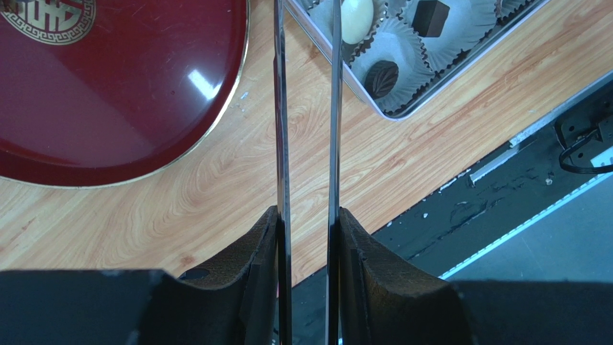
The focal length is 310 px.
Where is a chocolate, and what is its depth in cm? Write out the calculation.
Position in the image: (381, 75)
Edges: (369, 69), (392, 87)
Size in the image = sqrt((392 - 369)^2 + (87 - 69)^2) = 29 px
Real size ≈ 2.6 cm
Depth = focal length * real size / size in the image = 310 * 2.6 / 29 = 27.8 cm
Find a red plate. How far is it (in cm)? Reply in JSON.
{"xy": [120, 67], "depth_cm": 25.6}
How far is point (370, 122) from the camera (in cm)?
30.8
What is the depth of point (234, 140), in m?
0.297
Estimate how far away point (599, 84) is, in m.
0.322
